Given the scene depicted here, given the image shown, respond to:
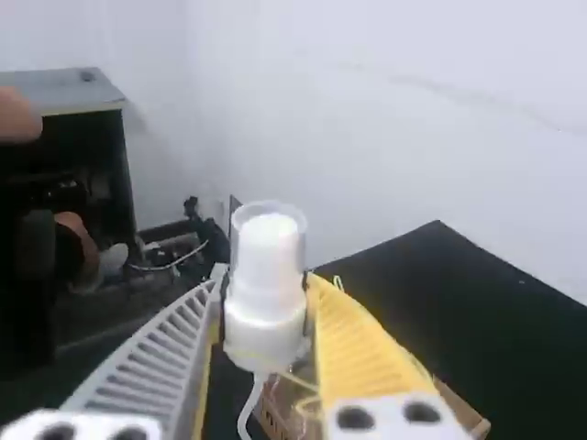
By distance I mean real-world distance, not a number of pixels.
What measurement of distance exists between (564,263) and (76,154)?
1.45 m

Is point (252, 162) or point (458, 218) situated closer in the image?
point (458, 218)

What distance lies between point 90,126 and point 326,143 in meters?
0.91

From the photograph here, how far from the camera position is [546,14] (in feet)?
1.75

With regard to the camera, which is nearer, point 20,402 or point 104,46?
point 20,402

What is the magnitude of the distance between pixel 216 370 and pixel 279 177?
786 mm

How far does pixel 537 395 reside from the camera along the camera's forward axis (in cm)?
49.2

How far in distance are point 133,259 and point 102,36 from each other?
80.5 cm

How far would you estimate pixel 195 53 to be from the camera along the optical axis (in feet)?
4.59

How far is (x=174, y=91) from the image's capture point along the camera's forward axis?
4.978 ft

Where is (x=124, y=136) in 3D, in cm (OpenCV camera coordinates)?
(-57.9, -29.3, 152.8)

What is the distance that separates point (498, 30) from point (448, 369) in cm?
47.0

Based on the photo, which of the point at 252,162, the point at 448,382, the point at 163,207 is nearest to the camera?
the point at 448,382

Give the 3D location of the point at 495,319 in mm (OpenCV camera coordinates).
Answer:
(309, 150, 608)

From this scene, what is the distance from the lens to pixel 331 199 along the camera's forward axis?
1.03 m

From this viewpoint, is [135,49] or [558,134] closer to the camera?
[558,134]

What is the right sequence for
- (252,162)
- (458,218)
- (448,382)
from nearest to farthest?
(448,382), (458,218), (252,162)

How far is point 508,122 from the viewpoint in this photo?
2.039 feet

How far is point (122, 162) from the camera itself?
5.113ft

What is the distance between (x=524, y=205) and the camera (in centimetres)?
64.1

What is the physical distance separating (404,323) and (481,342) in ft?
0.34

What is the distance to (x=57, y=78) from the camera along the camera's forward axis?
1417 millimetres

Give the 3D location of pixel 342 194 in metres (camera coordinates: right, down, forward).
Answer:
(0.142, -0.051, 0.994)
